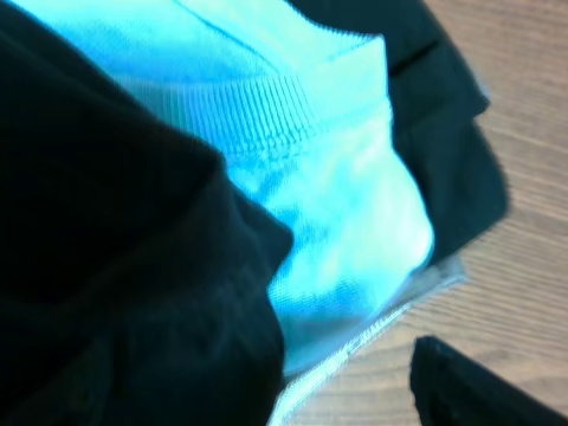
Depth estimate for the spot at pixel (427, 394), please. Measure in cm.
8.8 cm.
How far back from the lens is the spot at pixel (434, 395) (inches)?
3.3 in.
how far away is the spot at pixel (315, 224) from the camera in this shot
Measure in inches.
3.9 in.
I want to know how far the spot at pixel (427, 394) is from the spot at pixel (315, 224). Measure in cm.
4.7 cm.
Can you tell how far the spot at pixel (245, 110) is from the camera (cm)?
9.3 cm.
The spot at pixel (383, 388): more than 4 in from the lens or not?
Yes.
